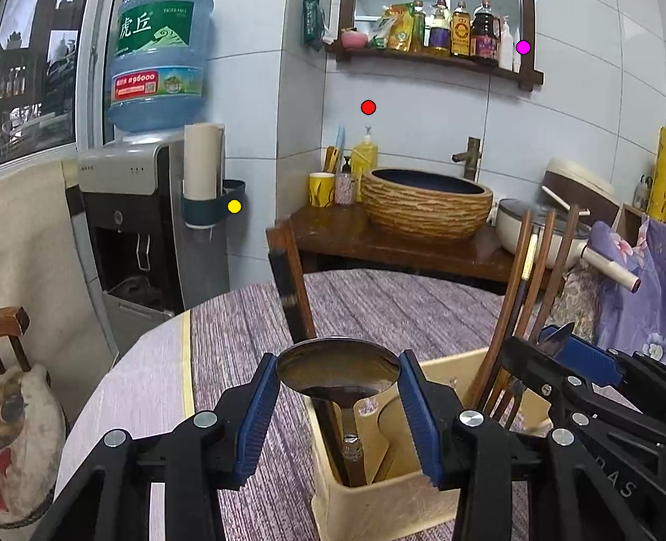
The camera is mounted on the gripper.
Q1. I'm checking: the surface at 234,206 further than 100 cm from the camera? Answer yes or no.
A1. No.

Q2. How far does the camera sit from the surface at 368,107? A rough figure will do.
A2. 103 cm.

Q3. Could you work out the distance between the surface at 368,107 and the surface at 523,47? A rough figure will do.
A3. 63 cm.

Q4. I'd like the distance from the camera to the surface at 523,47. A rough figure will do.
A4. 75 cm.

